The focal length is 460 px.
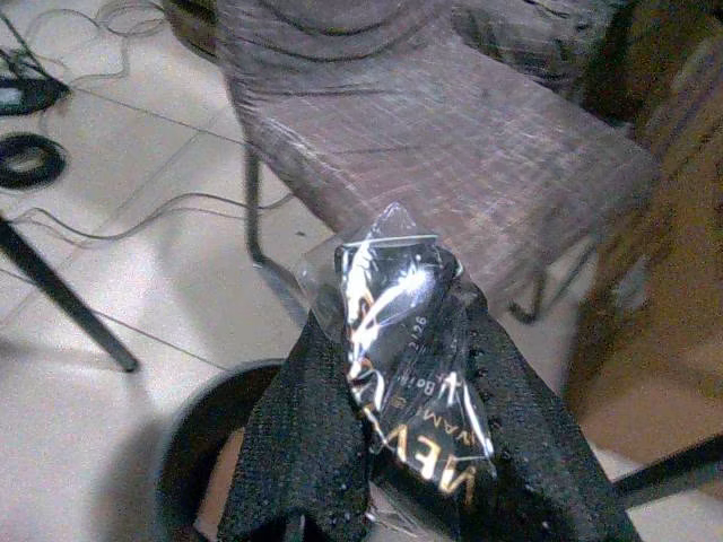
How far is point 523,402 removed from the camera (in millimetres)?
63

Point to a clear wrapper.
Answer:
[399,339]

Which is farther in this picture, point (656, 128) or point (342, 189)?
point (656, 128)

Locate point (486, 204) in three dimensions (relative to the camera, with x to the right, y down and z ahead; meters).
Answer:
(0.131, -0.064, 0.481)

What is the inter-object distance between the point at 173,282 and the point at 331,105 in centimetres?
50.1

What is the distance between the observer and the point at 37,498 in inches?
25.69

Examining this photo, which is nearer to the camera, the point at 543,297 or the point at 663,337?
the point at 663,337

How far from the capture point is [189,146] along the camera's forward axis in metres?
1.10

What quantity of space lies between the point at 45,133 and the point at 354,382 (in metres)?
1.33

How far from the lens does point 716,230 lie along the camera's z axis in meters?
0.54

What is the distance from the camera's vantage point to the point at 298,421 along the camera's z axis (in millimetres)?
60

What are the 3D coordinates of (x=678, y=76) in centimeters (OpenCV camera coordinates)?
(64.3, -38.5, 92.6)

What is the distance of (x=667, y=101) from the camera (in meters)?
0.93

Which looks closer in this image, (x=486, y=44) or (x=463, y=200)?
(x=463, y=200)

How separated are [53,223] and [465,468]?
1.10 metres

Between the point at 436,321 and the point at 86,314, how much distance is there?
27.03 inches

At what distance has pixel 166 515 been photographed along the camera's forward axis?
1.491ft

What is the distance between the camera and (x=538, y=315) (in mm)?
882
